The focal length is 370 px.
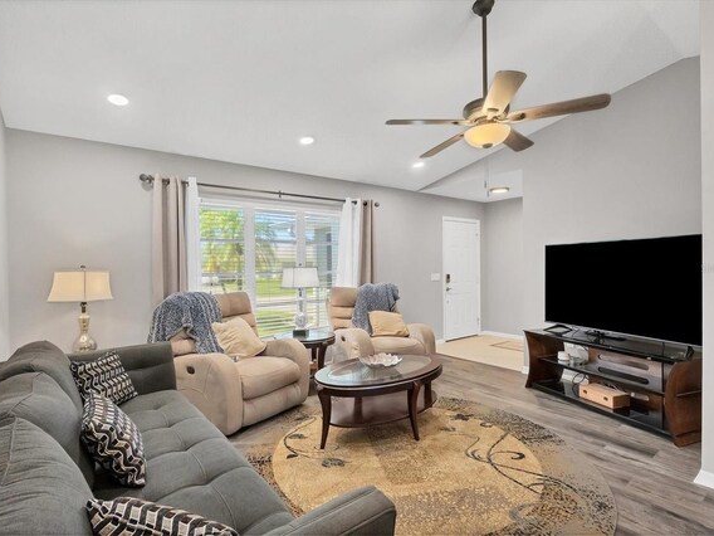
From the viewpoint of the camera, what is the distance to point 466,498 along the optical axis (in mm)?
1998

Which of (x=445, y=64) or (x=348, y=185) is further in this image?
(x=348, y=185)

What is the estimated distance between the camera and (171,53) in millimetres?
2389

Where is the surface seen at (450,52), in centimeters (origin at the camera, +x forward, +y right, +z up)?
(279, 70, 162)

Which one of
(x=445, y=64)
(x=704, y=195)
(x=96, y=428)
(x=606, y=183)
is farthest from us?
(x=606, y=183)

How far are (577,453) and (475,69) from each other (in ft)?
9.73

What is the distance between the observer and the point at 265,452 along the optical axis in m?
2.49

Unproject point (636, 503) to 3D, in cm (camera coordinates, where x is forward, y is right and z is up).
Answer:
(202, 149, -126)

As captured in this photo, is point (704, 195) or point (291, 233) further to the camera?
point (291, 233)

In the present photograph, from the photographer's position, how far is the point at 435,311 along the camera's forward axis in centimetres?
605

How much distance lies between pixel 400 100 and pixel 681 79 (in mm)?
2352

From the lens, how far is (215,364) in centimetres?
268

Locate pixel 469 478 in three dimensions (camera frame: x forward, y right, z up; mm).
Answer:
(2184, 655, -1236)

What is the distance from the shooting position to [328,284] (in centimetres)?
503

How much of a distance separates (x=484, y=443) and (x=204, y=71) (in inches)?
131

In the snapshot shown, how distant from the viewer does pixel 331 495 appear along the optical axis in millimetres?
2015

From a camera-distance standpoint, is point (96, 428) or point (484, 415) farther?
point (484, 415)

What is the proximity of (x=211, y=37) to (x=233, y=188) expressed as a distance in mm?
1890

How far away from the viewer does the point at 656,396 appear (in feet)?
10.1

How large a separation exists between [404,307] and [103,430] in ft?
15.1

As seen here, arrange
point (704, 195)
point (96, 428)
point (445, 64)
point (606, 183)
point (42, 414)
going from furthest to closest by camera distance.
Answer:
point (606, 183) > point (445, 64) > point (704, 195) > point (96, 428) > point (42, 414)

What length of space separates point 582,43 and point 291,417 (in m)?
3.80

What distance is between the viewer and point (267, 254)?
4.42m
